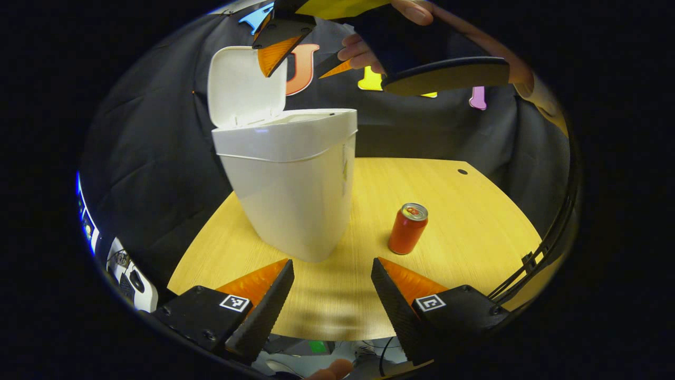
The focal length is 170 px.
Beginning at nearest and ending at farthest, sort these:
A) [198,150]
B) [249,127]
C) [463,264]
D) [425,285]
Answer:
1. [425,285]
2. [249,127]
3. [463,264]
4. [198,150]

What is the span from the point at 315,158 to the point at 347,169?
117 millimetres

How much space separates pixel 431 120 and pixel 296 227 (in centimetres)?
69.1

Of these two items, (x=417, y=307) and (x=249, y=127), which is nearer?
(x=417, y=307)

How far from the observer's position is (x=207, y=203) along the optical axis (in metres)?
0.636

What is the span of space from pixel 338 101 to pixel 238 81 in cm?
42.1

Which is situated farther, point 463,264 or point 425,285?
point 463,264

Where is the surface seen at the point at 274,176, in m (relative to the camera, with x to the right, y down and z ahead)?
(-0.069, -0.024, 0.180)

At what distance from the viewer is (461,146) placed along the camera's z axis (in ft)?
2.024

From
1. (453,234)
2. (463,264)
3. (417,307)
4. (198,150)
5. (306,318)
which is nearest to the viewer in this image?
(417,307)

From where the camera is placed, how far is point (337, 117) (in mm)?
184

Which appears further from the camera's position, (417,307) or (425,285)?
(425,285)

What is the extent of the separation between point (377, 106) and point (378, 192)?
0.368 metres

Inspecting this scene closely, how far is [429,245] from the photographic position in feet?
1.058

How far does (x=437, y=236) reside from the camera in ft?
1.126

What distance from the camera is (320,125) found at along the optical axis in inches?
6.05

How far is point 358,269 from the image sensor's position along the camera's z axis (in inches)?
11.32

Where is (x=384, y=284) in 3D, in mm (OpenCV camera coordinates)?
(36, 77, 107)

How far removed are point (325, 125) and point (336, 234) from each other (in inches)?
9.03

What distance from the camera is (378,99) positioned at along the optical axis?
520mm

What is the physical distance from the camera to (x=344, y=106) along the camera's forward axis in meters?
0.541

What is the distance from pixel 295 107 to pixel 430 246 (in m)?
0.650

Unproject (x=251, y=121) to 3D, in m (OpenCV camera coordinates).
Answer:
(-0.152, -0.149, 0.249)
